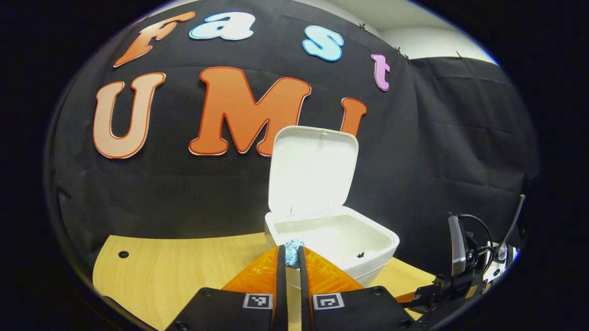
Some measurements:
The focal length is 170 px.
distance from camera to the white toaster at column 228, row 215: Can't see any white toaster
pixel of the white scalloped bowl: Not in frame
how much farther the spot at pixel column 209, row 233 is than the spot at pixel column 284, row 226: 19 cm
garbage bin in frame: Yes
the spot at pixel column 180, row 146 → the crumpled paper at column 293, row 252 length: 47 cm
